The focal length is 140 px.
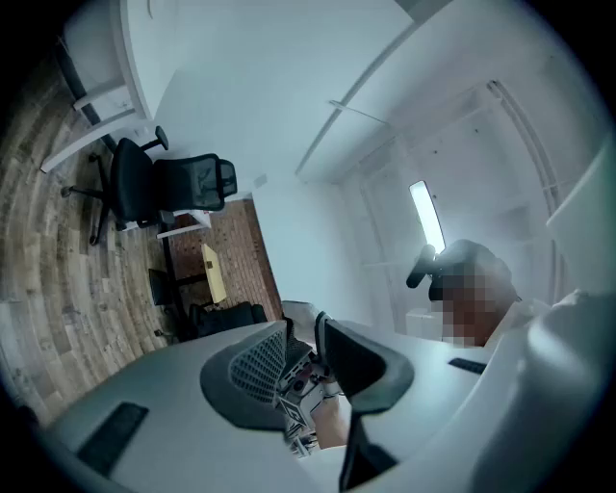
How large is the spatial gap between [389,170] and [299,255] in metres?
2.07

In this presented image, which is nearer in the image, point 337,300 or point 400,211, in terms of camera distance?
point 400,211

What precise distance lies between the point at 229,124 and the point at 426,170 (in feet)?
8.23

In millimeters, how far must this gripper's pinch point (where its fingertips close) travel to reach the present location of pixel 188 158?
1647

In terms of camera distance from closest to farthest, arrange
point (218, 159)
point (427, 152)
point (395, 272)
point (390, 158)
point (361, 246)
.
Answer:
1. point (218, 159)
2. point (427, 152)
3. point (390, 158)
4. point (395, 272)
5. point (361, 246)

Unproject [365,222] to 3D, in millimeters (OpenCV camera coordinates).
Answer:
(1116, -512, 2694)

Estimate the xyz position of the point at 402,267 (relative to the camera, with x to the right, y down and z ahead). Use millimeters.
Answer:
(1608, 307, 2201)

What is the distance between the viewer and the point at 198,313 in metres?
1.30

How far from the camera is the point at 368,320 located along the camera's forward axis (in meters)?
2.88

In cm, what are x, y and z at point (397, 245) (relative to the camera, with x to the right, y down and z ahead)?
(150.5, -6.9, 223.1)

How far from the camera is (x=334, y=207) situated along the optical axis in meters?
2.90

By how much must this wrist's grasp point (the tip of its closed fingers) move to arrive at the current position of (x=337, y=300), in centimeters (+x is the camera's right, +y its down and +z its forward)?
(54.6, 92.5, 251.2)

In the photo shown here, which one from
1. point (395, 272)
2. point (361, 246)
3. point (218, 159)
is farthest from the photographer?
point (361, 246)

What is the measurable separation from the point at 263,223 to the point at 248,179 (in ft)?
2.58

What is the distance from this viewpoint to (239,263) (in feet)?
7.19

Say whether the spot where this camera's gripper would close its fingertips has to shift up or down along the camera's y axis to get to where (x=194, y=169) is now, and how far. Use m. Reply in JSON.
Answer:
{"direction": "up", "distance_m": 0.785}

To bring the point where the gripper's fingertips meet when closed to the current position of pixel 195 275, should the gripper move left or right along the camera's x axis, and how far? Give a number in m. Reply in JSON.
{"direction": "left", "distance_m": 1.465}

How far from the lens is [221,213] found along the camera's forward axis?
214.1 centimetres

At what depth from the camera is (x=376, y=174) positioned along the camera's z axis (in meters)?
2.23

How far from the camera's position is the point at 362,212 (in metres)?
2.70

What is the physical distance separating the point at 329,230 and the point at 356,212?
68.9 centimetres

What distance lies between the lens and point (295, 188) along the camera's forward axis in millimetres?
2599

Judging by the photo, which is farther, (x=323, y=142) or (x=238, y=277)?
(x=238, y=277)

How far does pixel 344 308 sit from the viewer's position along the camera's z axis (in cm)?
265.8

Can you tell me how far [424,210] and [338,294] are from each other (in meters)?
1.97

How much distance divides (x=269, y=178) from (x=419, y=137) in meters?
2.45

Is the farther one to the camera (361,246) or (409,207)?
(361,246)
